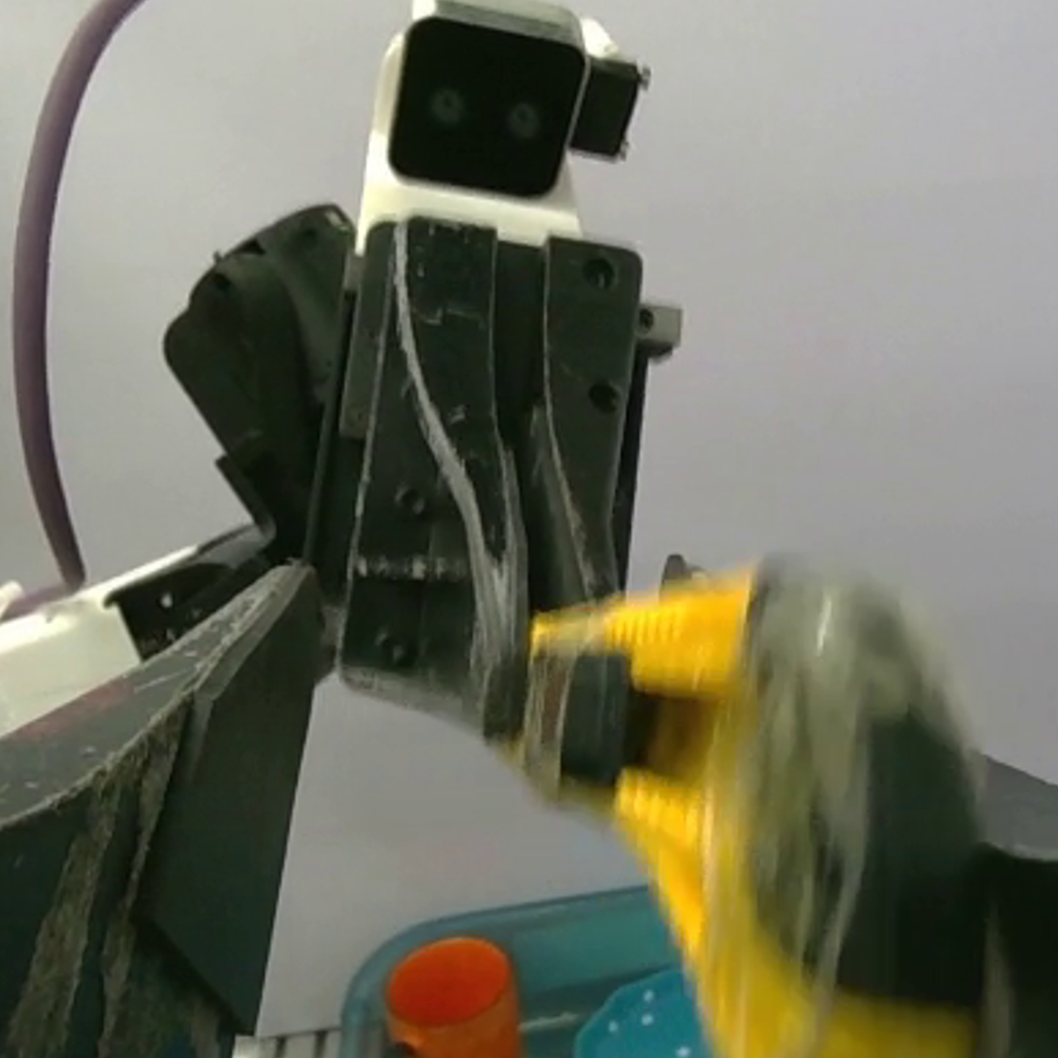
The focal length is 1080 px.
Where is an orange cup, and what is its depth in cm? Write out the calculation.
Location: (452, 985)
Opposite edges: (386, 1015), (518, 1015)
Apparent size = 518 - 386 = 132 px
Real size ≈ 8.8 cm
Depth = focal length * real size / apparent size = 1080 * 8.8 / 132 = 72.0 cm
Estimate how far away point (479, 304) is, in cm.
22.2
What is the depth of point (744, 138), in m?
0.701
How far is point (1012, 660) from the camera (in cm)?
79.5
